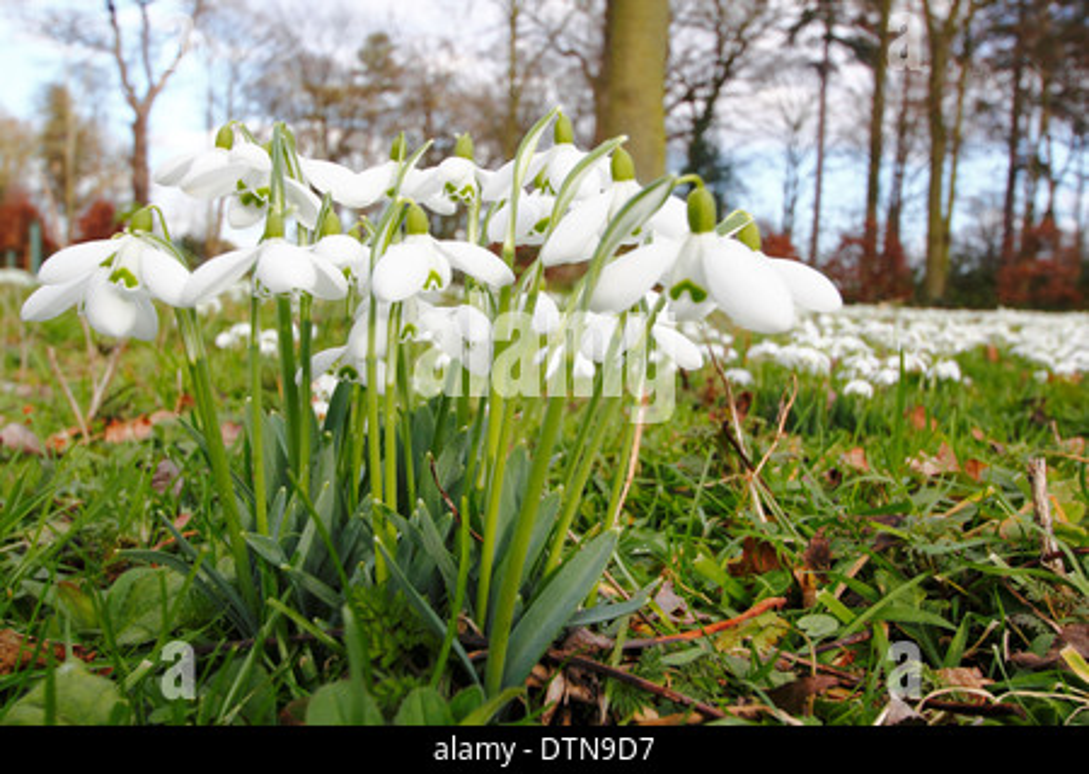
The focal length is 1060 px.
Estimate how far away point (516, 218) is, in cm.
23.1
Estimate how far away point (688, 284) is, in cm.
19.8
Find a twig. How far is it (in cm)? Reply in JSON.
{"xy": [637, 683], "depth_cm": 24.2}
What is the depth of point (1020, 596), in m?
0.300
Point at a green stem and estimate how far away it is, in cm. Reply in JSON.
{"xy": [216, 453], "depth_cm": 24.1}
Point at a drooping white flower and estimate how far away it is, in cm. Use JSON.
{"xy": [715, 276], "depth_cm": 19.1}
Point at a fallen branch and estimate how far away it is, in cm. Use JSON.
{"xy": [707, 627], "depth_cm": 27.1}
